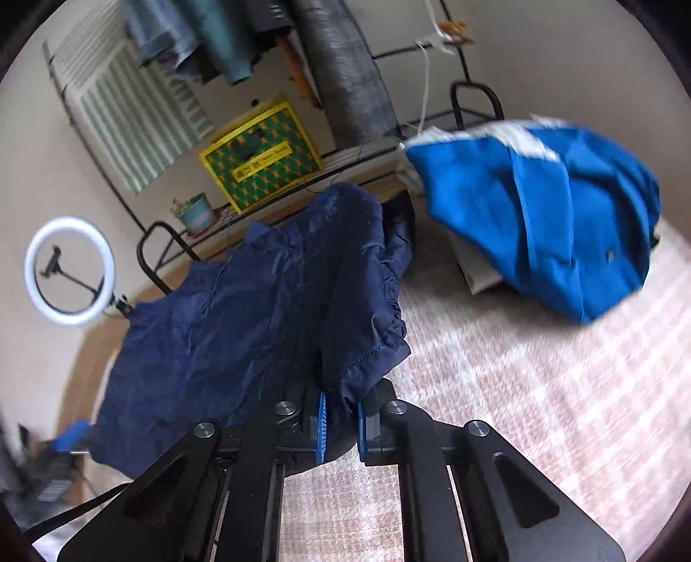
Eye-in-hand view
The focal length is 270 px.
the pink checked bedspread seen at (x=540, y=389) → the spot at (x=350, y=99) length (cm) = 66.6
camera range to the spot at (x=307, y=418) (cm) = 7.7
farther one between the pink checked bedspread seen at (x=540, y=389) and the spot at (x=350, y=99) = spot at (x=350, y=99)
the spot at (x=128, y=364) camera range (cm) = 35.7
depth to the spot at (x=356, y=108) (cm) = 54.7
